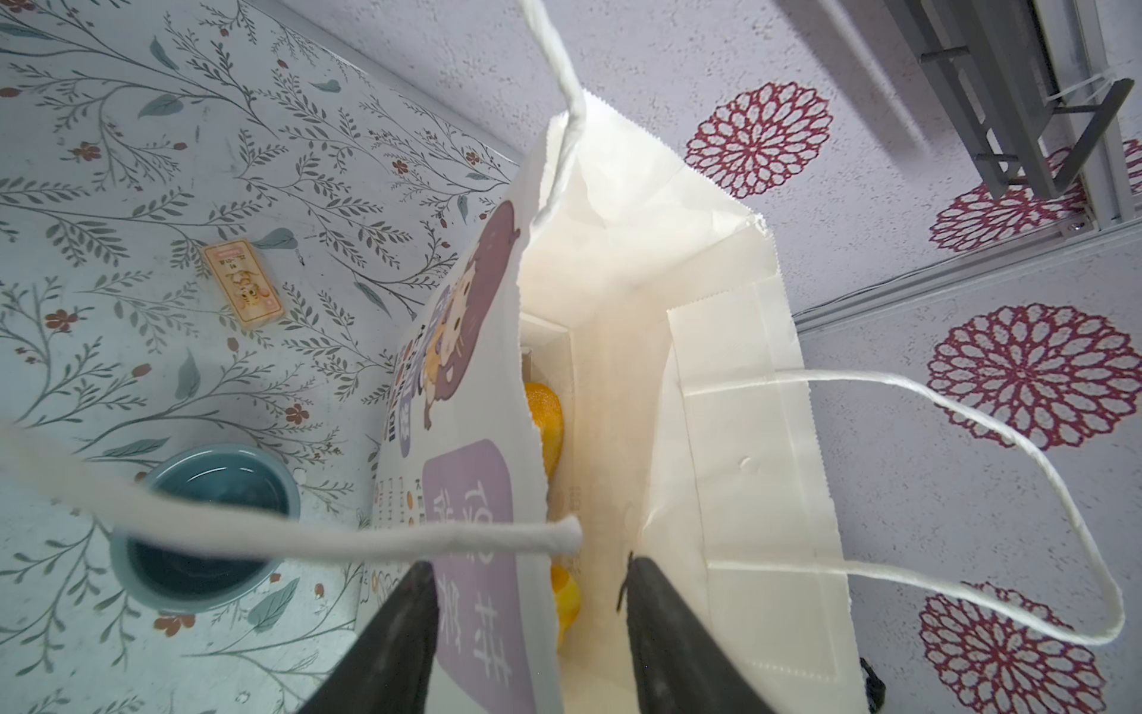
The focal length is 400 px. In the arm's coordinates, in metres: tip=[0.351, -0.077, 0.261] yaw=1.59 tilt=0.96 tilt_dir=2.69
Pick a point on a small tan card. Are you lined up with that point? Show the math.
Small tan card: pixel (232, 259)
Where the gripper would land if lowered straight down: (347, 537)
Offset right in the picture ≈ -0.106 m
Offset up in the picture ≈ 0.179 m
Picture right, in the arm's axes = (cos(yaw), sin(yaw)) = (cos(1.59), sin(1.59)) = (-0.019, 1.000)
Picture up, in the arm's axes = (-sin(yaw), cos(yaw)) = (-1.000, -0.019)
Move = offset right × picture right + offset up × picture up = -0.106 × (-0.019, 1.000) + 0.179 × (-1.000, -0.019) = (-0.177, -0.109) m
Goal = tip + move = (0.351, -0.077) + (-0.177, -0.109) = (0.174, -0.186) m
Distance to move = √((-0.177)² + (-0.109)²) = 0.208 m
Lined up (within 0.02 m)? 0.208 ≥ 0.02, so no
